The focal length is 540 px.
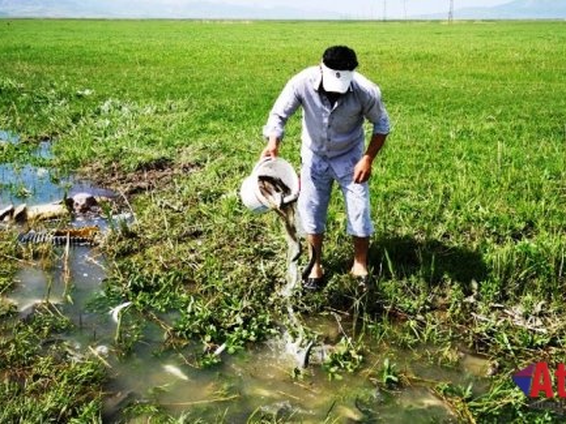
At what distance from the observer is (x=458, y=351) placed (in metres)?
3.82

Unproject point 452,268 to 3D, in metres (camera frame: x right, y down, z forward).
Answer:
(1.48, 0.49, 4.59)

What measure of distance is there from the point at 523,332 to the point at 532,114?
755 centimetres

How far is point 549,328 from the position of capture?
3.90 metres

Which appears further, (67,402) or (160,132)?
(160,132)

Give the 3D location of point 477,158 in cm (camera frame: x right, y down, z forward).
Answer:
(265, -73, 716)

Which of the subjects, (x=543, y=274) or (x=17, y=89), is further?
(x=17, y=89)

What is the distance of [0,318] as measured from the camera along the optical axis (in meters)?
4.17

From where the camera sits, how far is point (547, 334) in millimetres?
3827

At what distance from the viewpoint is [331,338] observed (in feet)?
13.1

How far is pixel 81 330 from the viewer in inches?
161

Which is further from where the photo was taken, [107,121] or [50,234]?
[107,121]

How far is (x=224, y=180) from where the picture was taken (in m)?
6.89

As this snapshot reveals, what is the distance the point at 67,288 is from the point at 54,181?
129 inches

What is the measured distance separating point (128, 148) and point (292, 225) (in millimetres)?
5003

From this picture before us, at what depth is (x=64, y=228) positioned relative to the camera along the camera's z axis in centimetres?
581

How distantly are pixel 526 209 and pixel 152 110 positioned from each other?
26.5ft

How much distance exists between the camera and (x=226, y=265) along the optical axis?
4937 mm

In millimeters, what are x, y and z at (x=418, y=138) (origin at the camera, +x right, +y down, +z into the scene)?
(2158, -1161, 8403)

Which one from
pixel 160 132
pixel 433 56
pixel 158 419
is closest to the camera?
pixel 158 419

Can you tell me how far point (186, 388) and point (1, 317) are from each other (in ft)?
5.56

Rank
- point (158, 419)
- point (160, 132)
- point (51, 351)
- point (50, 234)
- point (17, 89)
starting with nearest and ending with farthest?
1. point (158, 419)
2. point (51, 351)
3. point (50, 234)
4. point (160, 132)
5. point (17, 89)

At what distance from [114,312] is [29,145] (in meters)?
5.99
